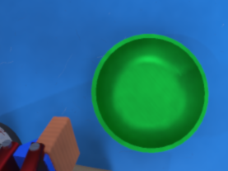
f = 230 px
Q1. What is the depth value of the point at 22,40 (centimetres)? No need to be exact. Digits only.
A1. 18

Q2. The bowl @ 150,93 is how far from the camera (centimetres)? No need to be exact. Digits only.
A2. 17

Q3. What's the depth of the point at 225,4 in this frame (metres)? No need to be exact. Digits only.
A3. 0.18

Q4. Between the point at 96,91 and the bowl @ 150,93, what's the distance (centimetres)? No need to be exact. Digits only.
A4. 4

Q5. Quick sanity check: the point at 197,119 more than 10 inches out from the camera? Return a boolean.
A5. false

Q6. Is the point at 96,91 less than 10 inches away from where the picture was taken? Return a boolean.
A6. true

